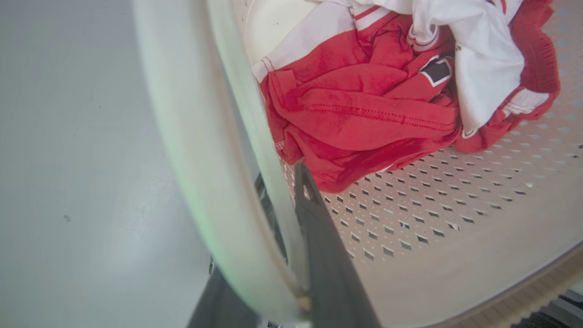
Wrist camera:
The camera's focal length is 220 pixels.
dist the point at (316, 90) to the point at (101, 51) (mm): 405
dist the point at (416, 107) to the point at (61, 217) (mm): 608
dist the point at (52, 258) to the point at (440, 105) (mm): 690
camera-to-point at (61, 217) distance (mm): 406
